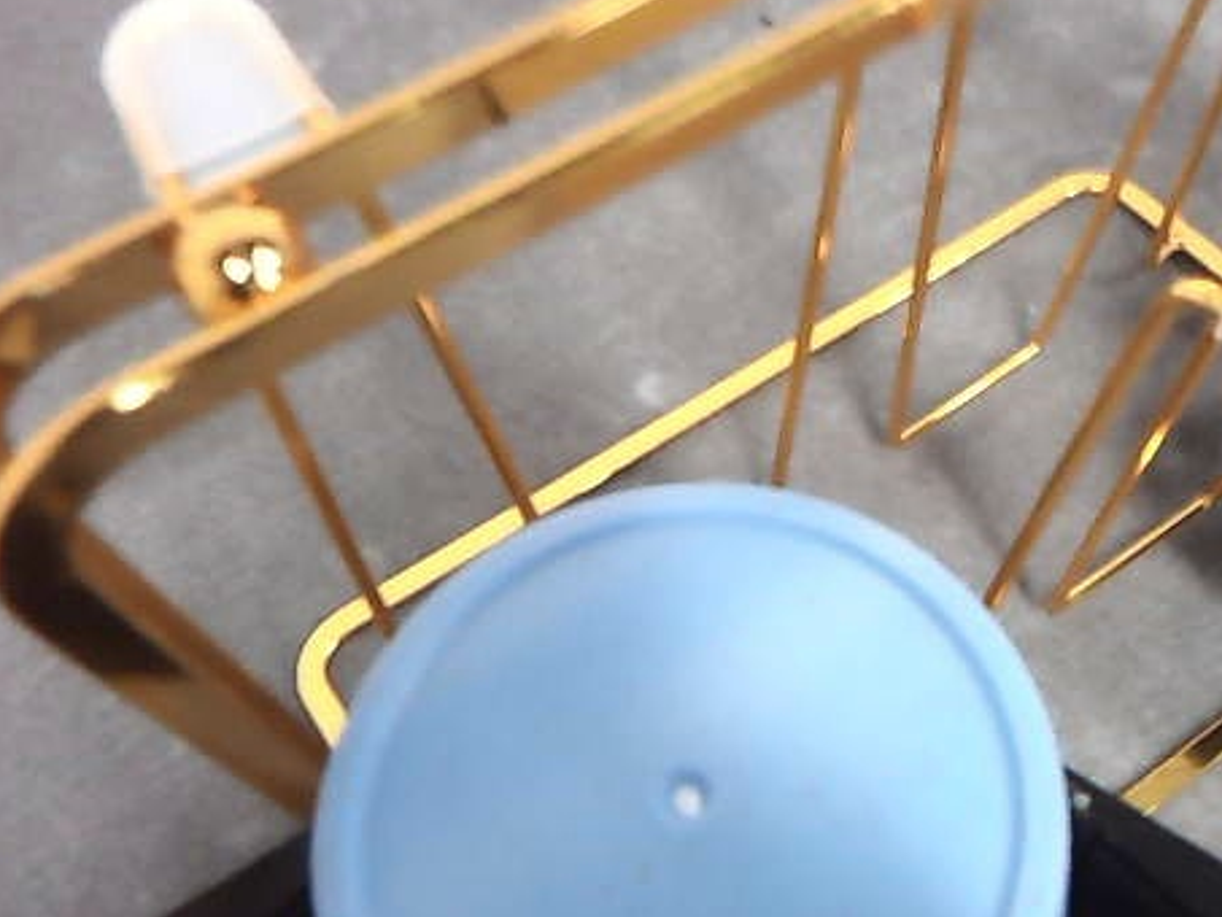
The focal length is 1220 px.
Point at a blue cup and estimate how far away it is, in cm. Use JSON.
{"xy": [691, 842], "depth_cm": 8.7}
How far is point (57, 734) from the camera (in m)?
0.260
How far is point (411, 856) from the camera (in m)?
0.087
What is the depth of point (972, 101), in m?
0.337
